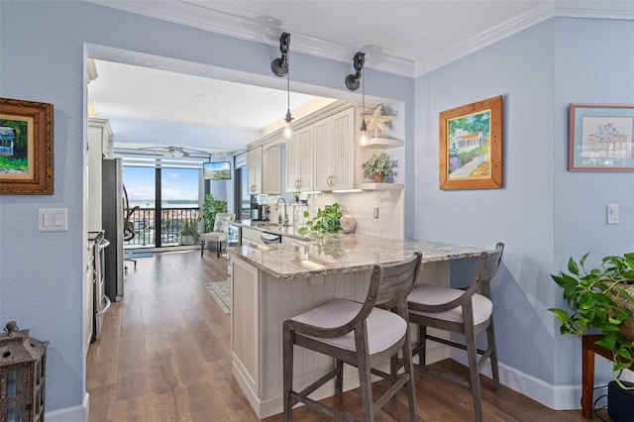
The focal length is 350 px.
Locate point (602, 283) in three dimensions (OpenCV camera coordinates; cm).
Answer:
(162, 41, 196)

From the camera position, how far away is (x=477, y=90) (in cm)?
261

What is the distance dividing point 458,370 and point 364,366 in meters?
1.46

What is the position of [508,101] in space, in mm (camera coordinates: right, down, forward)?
(1326, -757, 2395)

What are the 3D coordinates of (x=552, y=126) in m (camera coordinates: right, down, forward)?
(1.46, -0.52, 2.14)

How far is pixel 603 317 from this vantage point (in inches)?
72.6

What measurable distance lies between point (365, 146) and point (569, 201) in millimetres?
1518

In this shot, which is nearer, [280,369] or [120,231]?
[280,369]

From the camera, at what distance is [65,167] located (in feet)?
6.21

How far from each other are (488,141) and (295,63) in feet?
4.94

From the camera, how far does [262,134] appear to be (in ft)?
20.2

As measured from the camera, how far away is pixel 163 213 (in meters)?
8.79

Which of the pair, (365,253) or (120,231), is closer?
(365,253)

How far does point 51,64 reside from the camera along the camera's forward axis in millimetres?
1845

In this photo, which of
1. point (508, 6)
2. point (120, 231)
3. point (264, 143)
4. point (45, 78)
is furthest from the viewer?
point (264, 143)

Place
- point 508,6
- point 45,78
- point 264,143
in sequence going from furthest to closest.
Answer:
1. point 264,143
2. point 508,6
3. point 45,78

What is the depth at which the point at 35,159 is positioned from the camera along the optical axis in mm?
1804

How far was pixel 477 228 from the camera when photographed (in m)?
2.60

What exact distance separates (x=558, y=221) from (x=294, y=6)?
2.09m

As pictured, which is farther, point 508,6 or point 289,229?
point 289,229

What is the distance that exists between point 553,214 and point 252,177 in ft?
16.9

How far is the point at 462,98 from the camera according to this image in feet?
8.95

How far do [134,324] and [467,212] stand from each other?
3.37 meters
